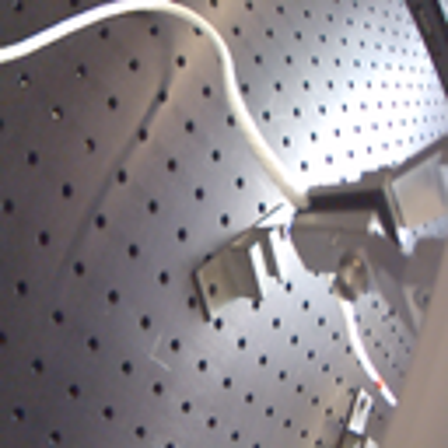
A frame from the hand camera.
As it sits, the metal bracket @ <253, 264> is 0.029 meters tall.
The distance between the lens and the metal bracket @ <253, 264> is 0.239 meters.
